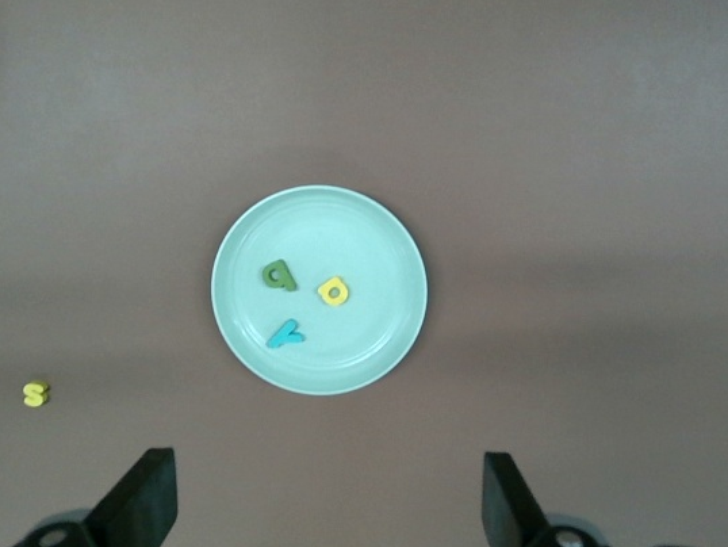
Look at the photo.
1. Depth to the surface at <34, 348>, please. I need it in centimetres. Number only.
53
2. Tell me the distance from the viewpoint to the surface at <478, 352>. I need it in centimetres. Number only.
52
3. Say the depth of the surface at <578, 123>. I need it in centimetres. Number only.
48
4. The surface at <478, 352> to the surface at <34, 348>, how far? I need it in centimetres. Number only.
45
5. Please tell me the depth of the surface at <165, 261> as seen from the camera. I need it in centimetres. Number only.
51
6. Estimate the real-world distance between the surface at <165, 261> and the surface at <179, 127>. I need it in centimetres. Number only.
13
